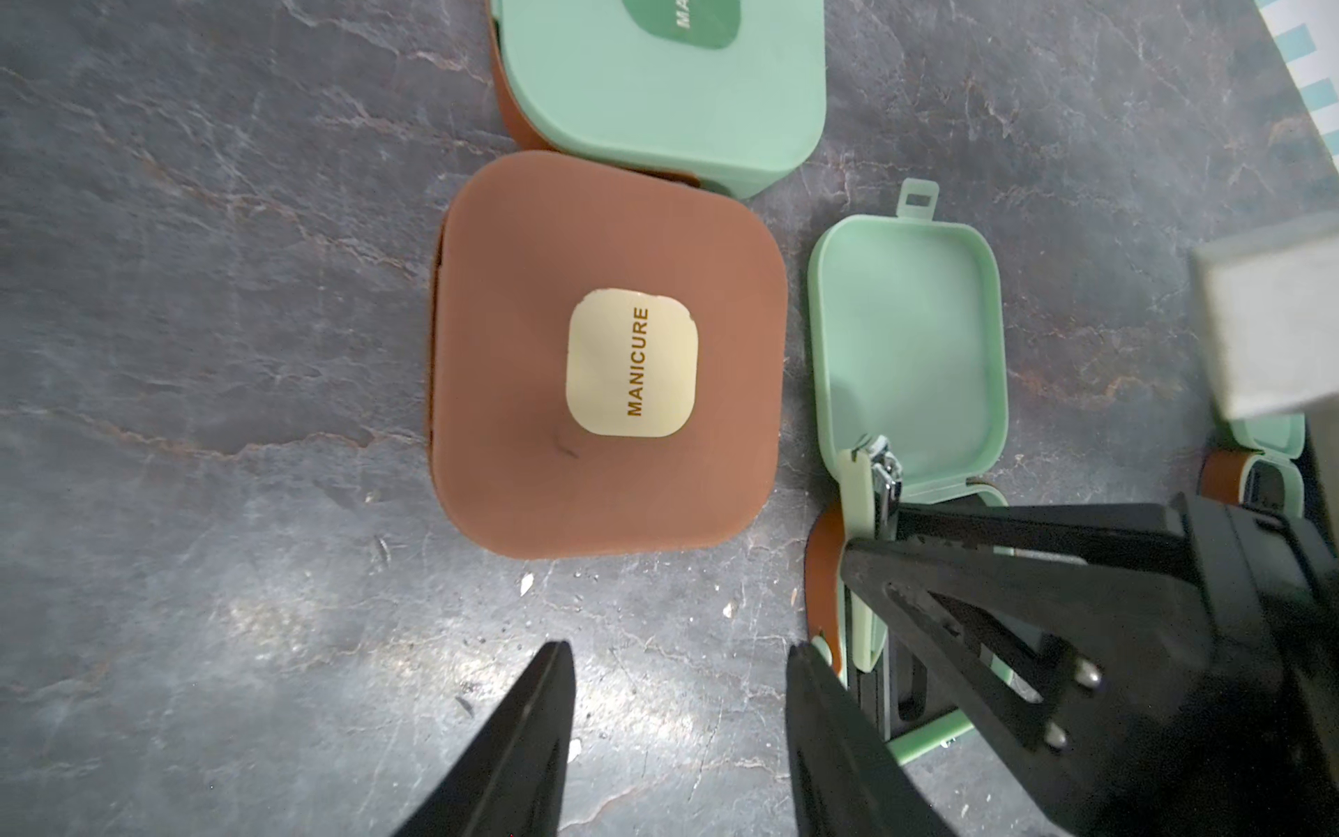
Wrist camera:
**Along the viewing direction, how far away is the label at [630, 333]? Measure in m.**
Roughly 0.137m

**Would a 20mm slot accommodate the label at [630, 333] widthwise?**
No

